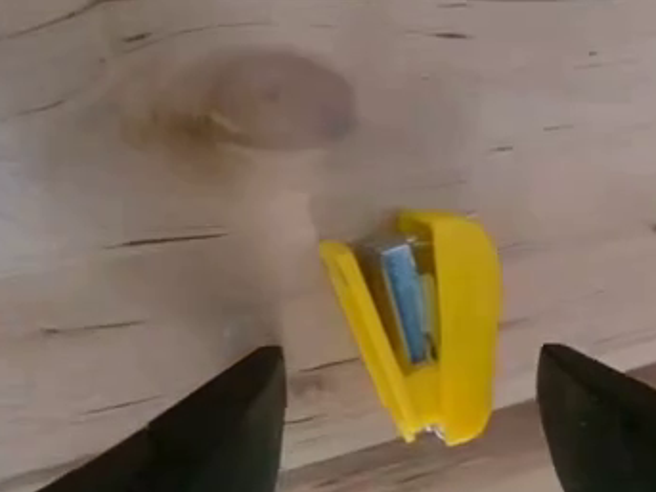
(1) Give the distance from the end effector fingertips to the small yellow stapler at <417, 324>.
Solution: around 0.01 metres
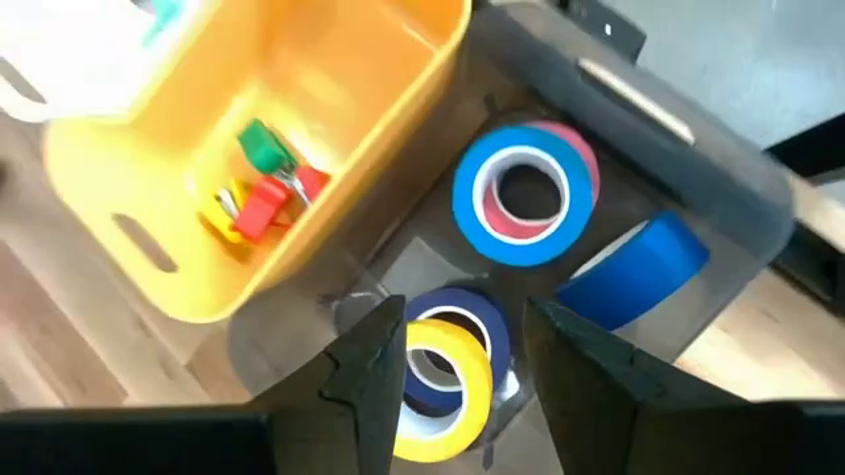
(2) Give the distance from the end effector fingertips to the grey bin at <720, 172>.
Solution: around 0.12 metres
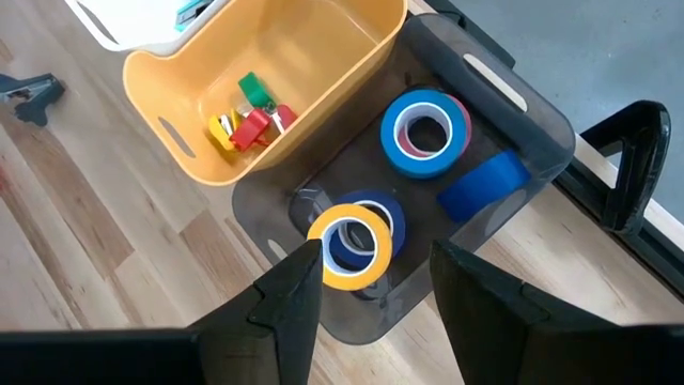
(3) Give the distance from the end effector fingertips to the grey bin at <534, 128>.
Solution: around 0.18 metres
